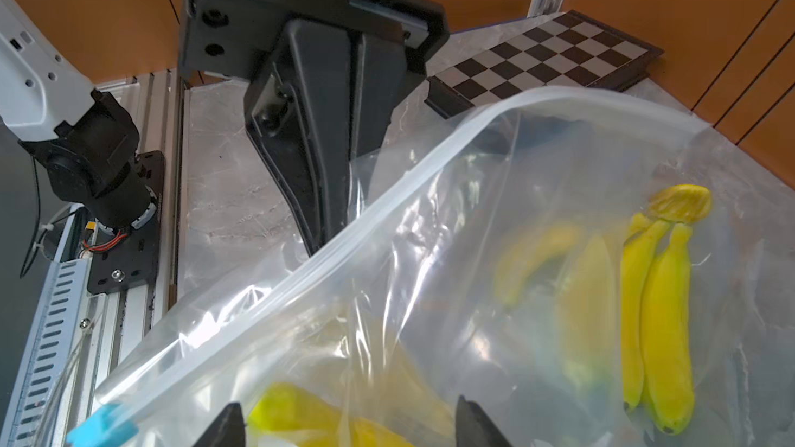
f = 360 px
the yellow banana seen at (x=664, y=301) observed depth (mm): 322
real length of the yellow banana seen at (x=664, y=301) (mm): 147
